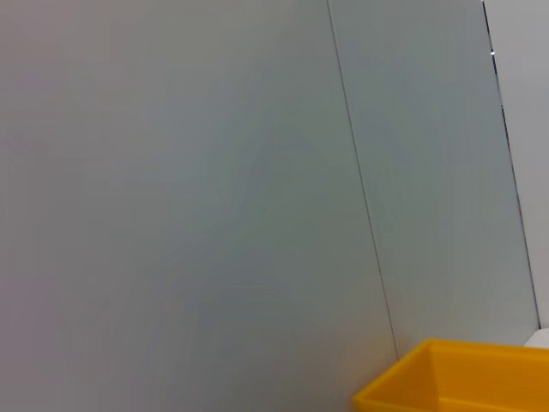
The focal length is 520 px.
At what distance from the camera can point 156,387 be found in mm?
330

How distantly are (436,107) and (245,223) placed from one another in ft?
1.150

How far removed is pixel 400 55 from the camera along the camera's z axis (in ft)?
1.914

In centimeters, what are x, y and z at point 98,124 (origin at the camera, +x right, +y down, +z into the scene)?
(-10.3, -5.1, 31.8)

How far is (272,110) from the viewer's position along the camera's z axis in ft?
1.406

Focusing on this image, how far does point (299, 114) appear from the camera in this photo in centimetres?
45.2

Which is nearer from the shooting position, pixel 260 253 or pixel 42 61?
pixel 42 61

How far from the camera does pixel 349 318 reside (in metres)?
0.477

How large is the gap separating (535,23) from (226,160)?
1.869ft

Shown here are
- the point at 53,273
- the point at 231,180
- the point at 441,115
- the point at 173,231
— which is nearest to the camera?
the point at 53,273

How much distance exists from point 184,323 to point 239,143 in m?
0.140

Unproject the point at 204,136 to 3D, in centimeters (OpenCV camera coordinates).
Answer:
(-4.6, -5.2, 37.5)

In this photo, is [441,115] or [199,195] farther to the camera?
[441,115]

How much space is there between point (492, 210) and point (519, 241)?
0.322 feet

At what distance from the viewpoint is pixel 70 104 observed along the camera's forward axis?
307 millimetres

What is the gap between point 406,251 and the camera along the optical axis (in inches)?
21.98

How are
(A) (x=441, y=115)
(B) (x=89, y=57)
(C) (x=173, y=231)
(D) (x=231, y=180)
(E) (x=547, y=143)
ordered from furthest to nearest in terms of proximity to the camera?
(E) (x=547, y=143), (A) (x=441, y=115), (D) (x=231, y=180), (C) (x=173, y=231), (B) (x=89, y=57)

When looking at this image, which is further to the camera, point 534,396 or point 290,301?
point 534,396

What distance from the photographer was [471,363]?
20.08 inches

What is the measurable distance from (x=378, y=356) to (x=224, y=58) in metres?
0.310

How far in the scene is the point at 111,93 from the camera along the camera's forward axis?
32.7cm

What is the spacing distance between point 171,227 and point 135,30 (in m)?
0.130

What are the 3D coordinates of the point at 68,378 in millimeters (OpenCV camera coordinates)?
(-111, 95, 292)
